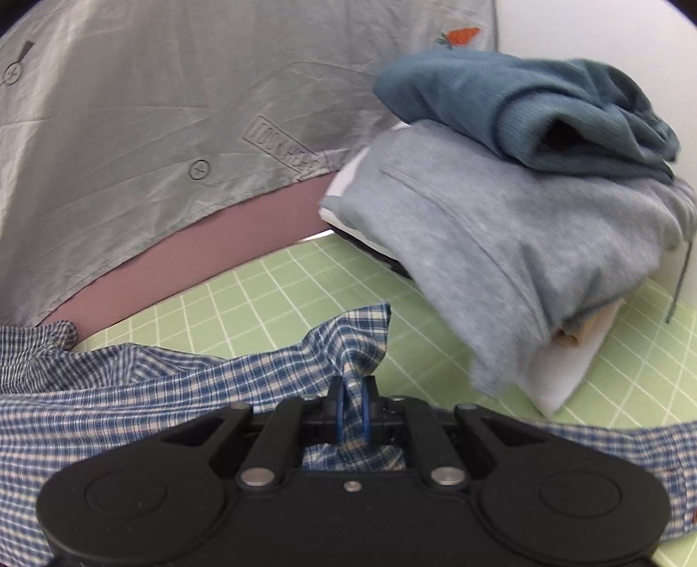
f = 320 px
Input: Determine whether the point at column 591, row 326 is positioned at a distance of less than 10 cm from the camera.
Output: no
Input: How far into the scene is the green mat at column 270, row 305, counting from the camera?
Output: around 33.6 cm
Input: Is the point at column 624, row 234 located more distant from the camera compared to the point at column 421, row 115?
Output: no
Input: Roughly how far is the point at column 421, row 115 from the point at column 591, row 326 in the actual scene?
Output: around 21.4 cm
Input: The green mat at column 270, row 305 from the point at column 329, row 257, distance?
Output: around 10.3 cm
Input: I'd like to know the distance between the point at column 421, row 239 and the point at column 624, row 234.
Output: around 12.1 cm
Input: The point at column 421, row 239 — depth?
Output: around 16.5 cm
